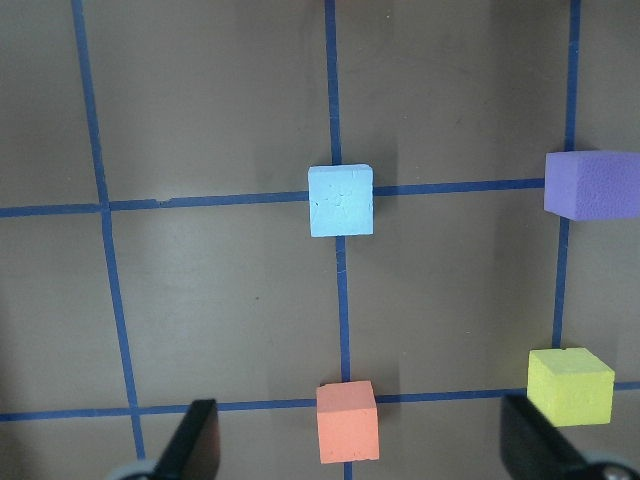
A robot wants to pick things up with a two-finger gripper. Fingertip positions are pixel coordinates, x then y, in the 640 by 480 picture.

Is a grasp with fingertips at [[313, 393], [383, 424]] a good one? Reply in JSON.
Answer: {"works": true}

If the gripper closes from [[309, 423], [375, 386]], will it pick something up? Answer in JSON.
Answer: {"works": true}

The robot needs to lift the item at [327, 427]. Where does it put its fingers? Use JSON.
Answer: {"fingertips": [[309, 421], [384, 416]]}

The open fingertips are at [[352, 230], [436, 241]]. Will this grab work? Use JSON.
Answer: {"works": false, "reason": "finger_hits_object"}

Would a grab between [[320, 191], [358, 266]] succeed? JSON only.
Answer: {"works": false, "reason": "finger_hits_object"}

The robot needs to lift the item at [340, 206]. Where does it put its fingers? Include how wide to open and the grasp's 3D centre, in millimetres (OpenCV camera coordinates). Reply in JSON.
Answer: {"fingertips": [[299, 200], [380, 197]], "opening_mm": 79, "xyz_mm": [17, -40, 456]}

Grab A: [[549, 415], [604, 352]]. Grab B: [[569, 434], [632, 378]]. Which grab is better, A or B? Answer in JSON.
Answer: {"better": "A", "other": "slips"}

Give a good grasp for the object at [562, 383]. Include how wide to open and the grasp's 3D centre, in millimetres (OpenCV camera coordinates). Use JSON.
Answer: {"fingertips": [[546, 413], [594, 348]], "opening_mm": 87, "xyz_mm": [264, 150, 494]}

